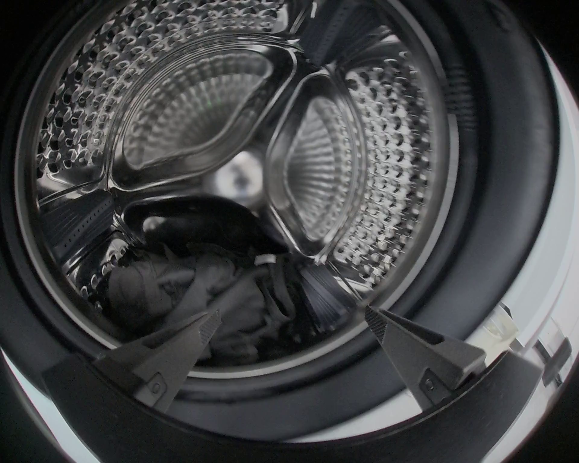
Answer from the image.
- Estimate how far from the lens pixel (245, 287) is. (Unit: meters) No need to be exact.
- That's 0.18 meters.
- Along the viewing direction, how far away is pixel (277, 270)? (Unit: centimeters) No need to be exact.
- About 22 centimeters.
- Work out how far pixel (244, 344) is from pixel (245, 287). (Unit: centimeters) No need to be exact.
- Somewhere around 7 centimeters.
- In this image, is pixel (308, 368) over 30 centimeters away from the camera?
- no
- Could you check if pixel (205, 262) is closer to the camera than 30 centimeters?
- yes
